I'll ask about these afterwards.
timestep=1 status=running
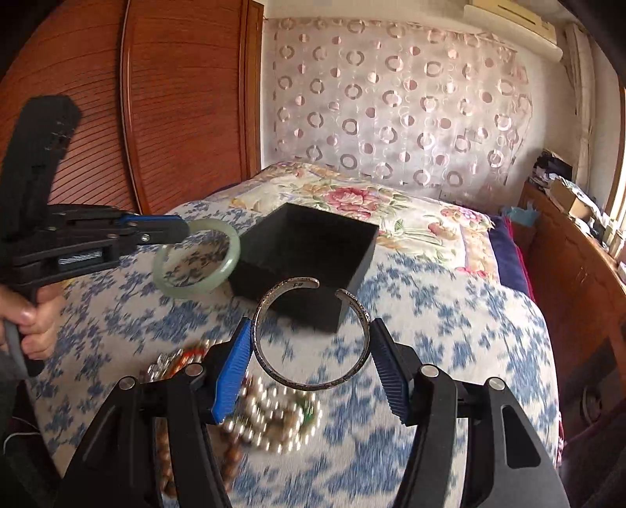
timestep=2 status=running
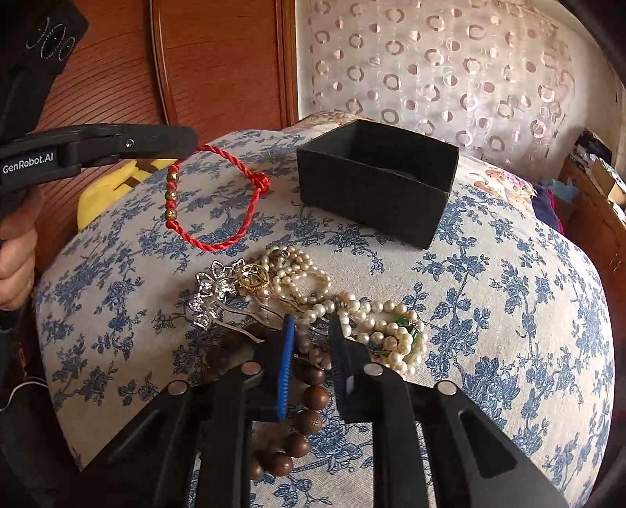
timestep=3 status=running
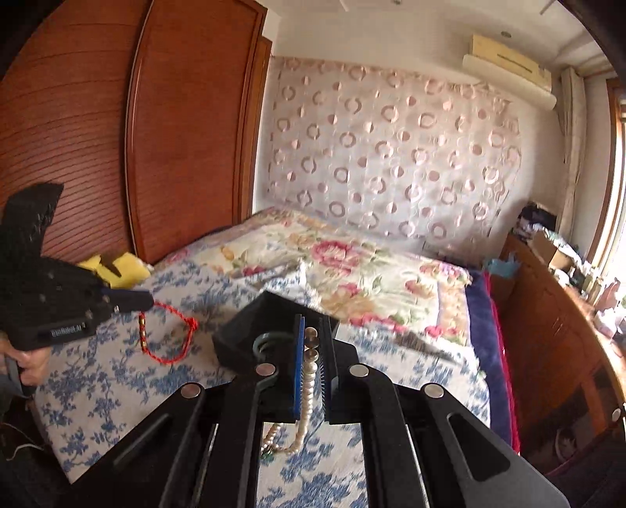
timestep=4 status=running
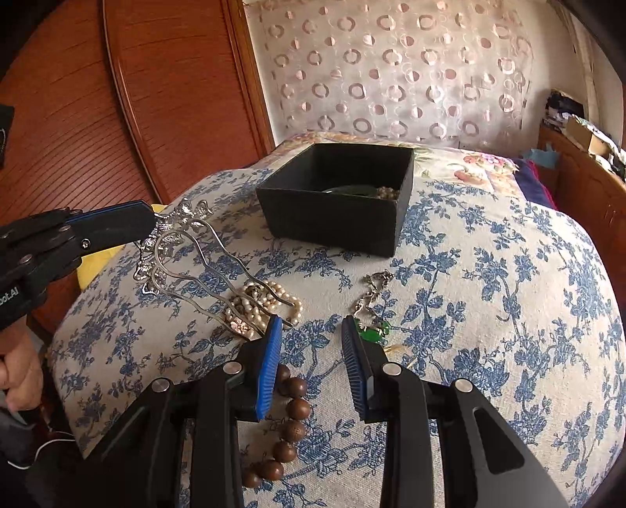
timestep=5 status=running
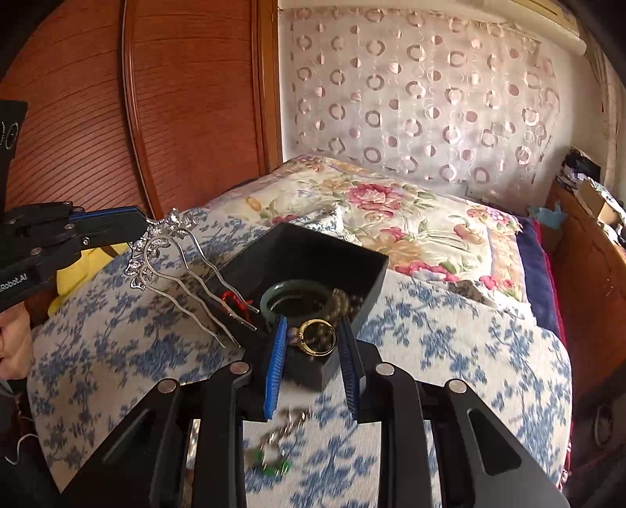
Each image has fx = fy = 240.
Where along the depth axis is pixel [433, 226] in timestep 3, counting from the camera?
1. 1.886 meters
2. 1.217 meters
1
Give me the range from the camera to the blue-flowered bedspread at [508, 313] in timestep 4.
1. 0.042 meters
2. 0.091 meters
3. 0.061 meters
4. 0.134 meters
4
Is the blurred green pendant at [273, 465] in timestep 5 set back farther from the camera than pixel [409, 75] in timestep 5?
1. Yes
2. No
2
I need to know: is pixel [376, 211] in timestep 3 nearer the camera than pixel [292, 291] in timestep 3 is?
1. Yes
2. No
2
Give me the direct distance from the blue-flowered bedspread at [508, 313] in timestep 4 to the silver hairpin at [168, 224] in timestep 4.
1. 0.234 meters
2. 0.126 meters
1
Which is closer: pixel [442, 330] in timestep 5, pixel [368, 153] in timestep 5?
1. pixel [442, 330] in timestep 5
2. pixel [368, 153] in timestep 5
1
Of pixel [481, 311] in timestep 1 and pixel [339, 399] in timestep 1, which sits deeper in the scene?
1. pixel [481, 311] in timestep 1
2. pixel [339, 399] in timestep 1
1
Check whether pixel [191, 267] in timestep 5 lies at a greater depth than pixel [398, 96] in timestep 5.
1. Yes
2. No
2
